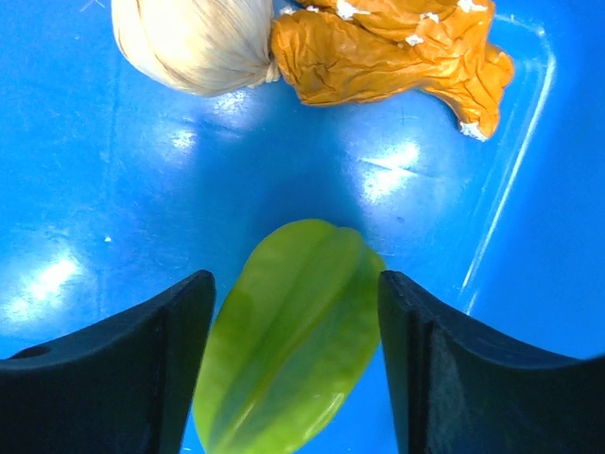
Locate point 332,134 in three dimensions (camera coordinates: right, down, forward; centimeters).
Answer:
(1.2, -3.5, 15.8)

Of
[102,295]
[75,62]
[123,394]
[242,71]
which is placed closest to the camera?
[123,394]

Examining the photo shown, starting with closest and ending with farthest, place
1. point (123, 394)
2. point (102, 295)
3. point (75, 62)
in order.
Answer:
1. point (123, 394)
2. point (75, 62)
3. point (102, 295)

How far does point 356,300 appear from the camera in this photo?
5.49 inches

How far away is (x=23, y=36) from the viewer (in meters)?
0.14

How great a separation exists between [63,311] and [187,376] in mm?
91

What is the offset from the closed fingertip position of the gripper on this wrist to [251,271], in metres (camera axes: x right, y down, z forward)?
(-0.015, -0.003, -0.006)

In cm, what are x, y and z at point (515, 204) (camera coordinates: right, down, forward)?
(8.9, -0.9, 16.8)

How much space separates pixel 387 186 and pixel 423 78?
45 millimetres

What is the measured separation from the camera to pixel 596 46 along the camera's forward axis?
137 mm

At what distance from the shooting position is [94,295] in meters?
0.18

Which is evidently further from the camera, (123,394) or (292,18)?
(292,18)

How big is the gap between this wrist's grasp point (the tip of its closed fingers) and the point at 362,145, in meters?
0.06

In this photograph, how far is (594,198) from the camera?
137 mm

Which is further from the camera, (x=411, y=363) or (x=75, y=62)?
(x=75, y=62)

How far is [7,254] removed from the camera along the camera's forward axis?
0.17m

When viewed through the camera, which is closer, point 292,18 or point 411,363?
point 411,363

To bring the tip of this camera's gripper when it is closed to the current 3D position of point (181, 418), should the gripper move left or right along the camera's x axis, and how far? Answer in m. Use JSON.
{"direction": "left", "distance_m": 0.031}

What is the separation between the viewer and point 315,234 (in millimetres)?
145

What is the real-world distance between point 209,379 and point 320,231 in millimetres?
63

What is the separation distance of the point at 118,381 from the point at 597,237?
0.490 ft

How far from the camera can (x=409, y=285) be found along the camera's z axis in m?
0.12

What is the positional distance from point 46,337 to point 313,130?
14.7 cm

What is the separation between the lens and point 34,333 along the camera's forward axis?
7.14 inches

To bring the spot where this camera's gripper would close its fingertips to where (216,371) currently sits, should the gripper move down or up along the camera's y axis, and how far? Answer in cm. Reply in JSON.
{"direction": "down", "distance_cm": 2.9}

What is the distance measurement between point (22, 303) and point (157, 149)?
0.297 ft

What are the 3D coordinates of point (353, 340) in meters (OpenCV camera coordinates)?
(0.017, 0.039, 0.140)
